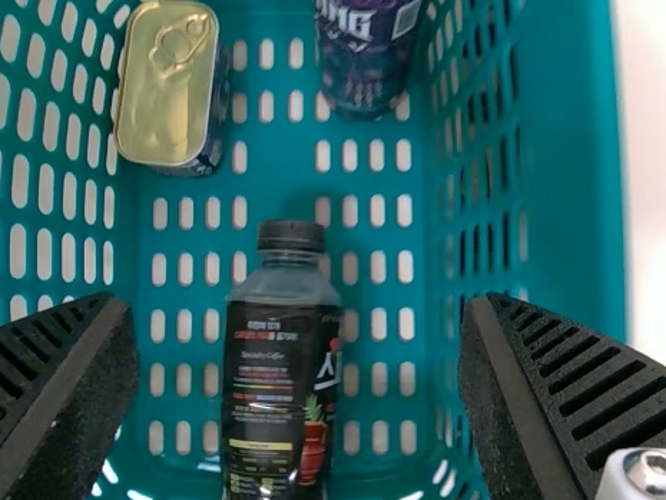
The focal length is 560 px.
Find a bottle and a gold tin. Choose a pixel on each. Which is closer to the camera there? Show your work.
Bottle: pixel (281, 374), depth ≈ 29.5 cm
Gold tin: pixel (175, 66), depth ≈ 33.4 cm
Comparison: 29.5 < 33.4
Closer to the camera: bottle
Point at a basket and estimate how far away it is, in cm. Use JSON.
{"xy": [481, 188], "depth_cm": 26.9}
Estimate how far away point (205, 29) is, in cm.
33.4
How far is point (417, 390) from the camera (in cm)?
36.1
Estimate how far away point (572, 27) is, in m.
0.180
